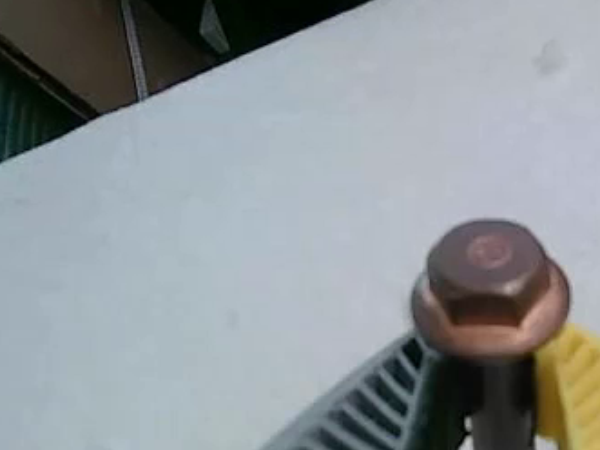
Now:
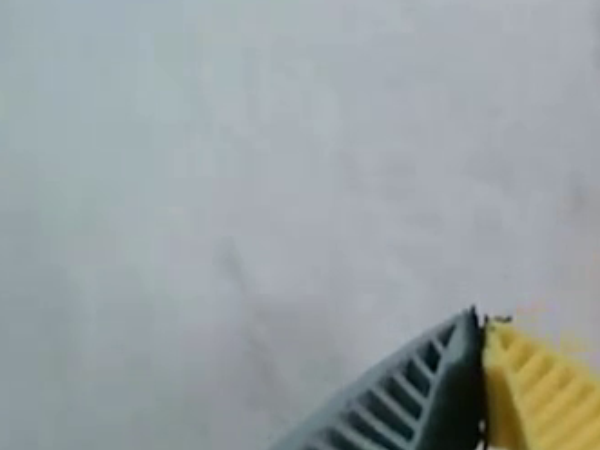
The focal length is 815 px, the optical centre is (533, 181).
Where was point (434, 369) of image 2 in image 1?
on the gripper
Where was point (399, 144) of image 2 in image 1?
out of view
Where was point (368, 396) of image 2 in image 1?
on the gripper
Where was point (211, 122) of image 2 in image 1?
out of view
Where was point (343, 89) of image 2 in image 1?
out of view
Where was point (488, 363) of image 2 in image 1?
on the gripper
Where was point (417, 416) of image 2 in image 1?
on the gripper
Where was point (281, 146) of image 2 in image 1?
out of view
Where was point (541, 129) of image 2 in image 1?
out of view
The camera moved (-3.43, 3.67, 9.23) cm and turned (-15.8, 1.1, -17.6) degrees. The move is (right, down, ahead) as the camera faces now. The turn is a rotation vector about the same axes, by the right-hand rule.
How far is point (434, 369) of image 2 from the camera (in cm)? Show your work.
Match in image 1: it moves with the camera, so can't triangulate
Depth by eye ≈ 11.9 cm
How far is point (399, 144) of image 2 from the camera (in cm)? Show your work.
Match in image 1: out of view, so can't triangulate
Depth by eye ≈ 20.7 cm
